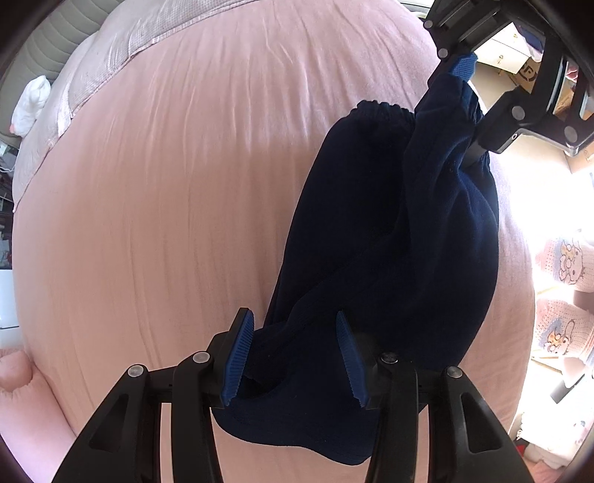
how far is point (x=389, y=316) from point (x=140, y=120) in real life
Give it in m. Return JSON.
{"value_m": 0.281}
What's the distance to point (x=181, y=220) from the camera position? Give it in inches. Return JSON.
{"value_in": 6.1}
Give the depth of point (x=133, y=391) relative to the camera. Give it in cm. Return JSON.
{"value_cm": 5.0}
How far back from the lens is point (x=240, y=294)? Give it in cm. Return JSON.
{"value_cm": 14.6}
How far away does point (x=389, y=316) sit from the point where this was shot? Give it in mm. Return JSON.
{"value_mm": 105}
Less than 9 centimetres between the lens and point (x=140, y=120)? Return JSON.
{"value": false}
